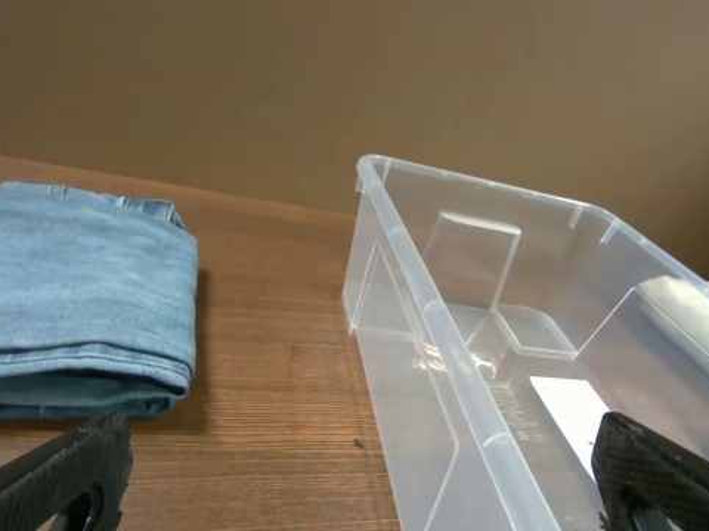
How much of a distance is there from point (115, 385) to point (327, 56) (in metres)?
0.402

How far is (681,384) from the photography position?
36.7 centimetres

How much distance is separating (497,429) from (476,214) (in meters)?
0.332

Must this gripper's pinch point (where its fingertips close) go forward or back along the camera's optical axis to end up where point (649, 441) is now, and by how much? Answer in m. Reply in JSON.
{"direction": "back", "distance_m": 0.018}

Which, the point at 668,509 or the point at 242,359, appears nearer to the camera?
the point at 668,509

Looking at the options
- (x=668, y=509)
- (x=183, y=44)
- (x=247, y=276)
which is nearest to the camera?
(x=668, y=509)

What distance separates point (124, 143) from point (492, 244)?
1.370 ft

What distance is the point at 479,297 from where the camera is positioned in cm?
50.4

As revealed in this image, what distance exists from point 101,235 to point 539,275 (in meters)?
0.418

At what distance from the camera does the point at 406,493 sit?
266mm

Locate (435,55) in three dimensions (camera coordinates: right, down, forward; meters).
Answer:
(0.091, -0.237, 0.536)

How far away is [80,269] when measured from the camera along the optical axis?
0.322m

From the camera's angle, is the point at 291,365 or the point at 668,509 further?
the point at 291,365

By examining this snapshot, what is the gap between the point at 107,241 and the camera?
356 mm

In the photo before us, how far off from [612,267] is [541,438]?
18.8cm

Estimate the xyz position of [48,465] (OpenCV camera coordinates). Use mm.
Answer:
(-46, 30, 73)

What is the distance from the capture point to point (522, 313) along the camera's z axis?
0.519 meters

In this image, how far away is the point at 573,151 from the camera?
2.068ft

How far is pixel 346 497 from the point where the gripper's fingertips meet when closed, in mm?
208

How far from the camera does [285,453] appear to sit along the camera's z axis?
0.960 ft

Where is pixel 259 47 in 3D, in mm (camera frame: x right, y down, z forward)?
(-100, -230, 507)

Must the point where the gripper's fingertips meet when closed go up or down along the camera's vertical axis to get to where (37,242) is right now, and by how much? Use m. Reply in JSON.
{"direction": "up", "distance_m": 0.050}

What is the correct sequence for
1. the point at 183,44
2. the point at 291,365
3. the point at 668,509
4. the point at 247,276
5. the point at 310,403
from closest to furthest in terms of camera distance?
the point at 668,509 < the point at 310,403 < the point at 291,365 < the point at 247,276 < the point at 183,44

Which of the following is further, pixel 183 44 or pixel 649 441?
pixel 183 44

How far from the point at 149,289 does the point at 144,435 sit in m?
0.097

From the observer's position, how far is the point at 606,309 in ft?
1.477

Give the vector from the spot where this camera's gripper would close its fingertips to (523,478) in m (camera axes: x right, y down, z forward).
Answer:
(0.050, 0.031, 0.049)
